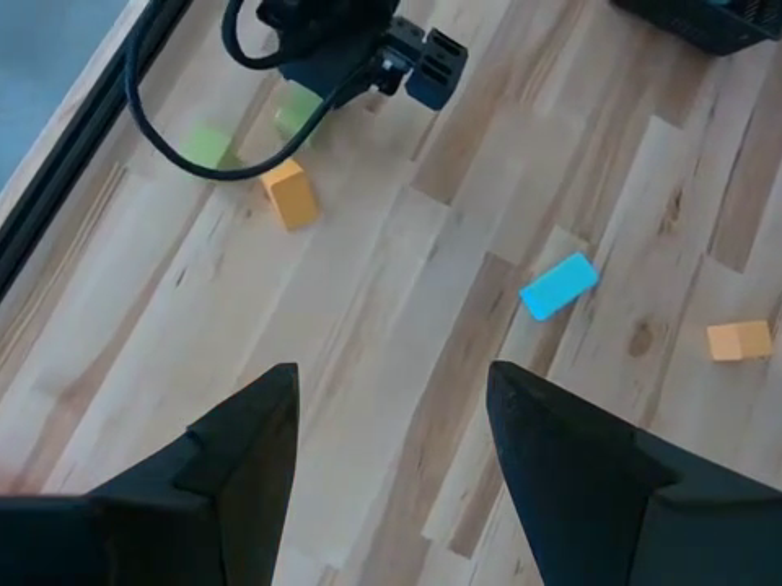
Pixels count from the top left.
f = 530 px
axial distance tip to the orange bar block at x=742, y=341 (cm): 29.3
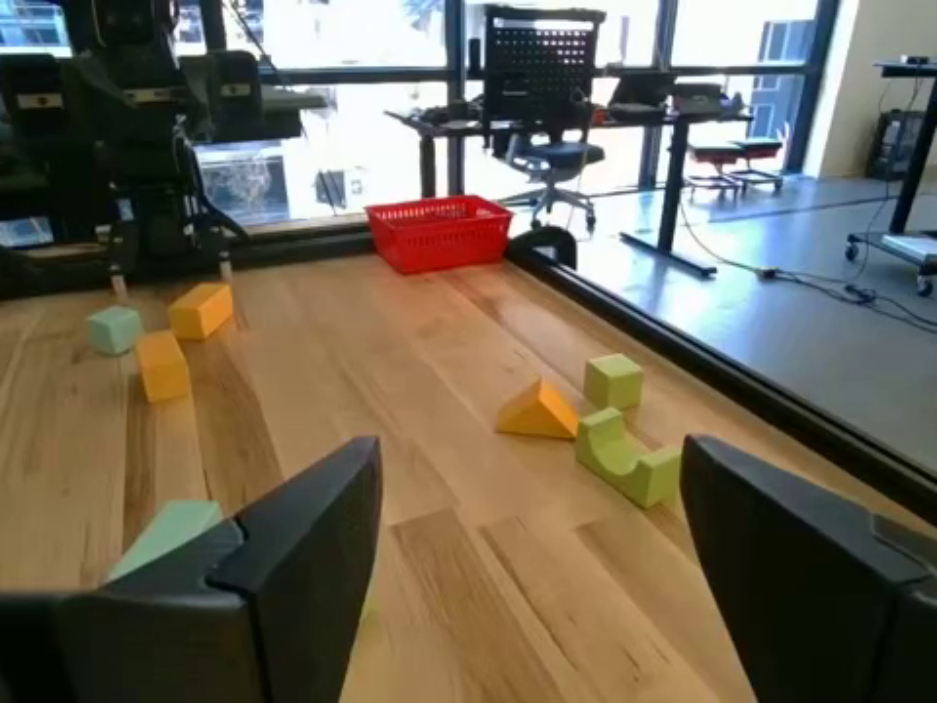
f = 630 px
axial distance tip to the light green cube at x=611, y=372 (cm): 31.9
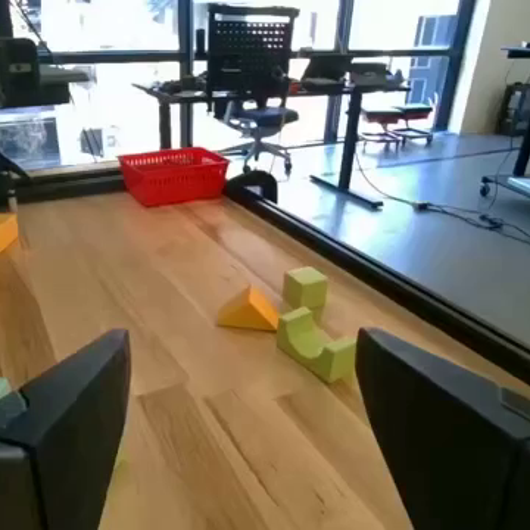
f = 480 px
axial distance tip to the light green cube at x=304, y=280 (cm): 31.9
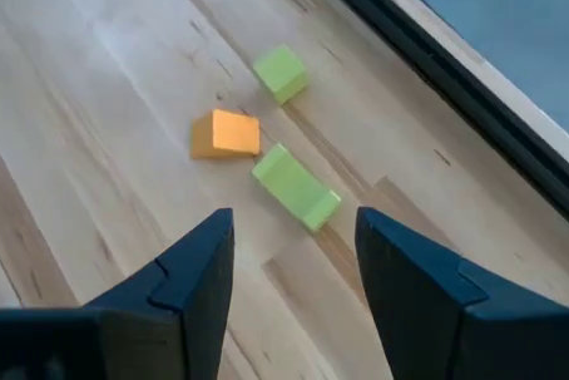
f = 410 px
axial distance tip to the orange block at x=226, y=129 (cm): 19.8
